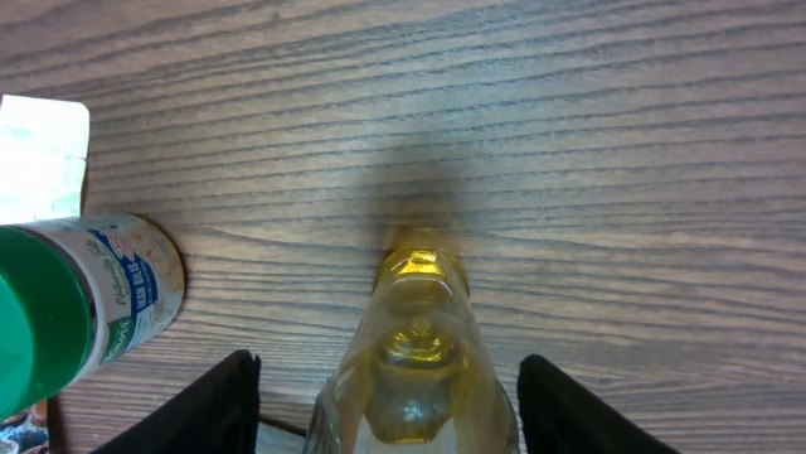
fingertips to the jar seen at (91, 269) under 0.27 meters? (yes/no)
Yes.
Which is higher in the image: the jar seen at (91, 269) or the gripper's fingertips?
The jar seen at (91, 269).
